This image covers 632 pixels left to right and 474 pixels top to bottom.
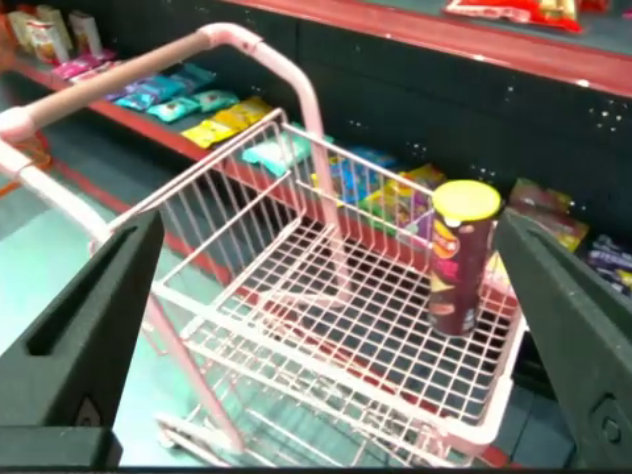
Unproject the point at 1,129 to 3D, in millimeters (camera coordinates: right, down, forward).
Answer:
(-332, -113, 437)

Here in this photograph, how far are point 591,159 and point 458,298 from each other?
504 millimetres

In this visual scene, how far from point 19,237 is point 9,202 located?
0.261 metres

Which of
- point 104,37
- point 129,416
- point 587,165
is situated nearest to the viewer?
point 587,165

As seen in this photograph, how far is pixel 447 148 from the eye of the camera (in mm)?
981

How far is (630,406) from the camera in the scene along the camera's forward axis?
0.073 m

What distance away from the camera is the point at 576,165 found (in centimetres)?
84.3

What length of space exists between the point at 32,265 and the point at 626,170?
1756mm

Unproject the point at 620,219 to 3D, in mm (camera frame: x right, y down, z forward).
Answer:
(593, -34, 851)

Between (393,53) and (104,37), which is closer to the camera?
(393,53)

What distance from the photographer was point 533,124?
84.2 cm

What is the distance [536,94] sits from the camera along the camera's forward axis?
808mm

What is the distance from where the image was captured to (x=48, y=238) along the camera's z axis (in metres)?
1.595

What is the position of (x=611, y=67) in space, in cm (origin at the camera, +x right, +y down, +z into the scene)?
(32.9, -18.9, 48.9)

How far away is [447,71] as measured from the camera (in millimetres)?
881

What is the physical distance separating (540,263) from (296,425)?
1.057m

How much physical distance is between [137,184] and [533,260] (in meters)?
1.785

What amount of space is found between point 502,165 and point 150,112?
36.95 inches

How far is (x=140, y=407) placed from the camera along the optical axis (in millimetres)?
1079

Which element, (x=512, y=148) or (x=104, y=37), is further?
(x=104, y=37)

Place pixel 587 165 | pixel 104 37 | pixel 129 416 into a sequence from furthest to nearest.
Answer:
1. pixel 104 37
2. pixel 129 416
3. pixel 587 165

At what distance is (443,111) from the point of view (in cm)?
93.7

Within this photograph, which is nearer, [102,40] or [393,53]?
[393,53]
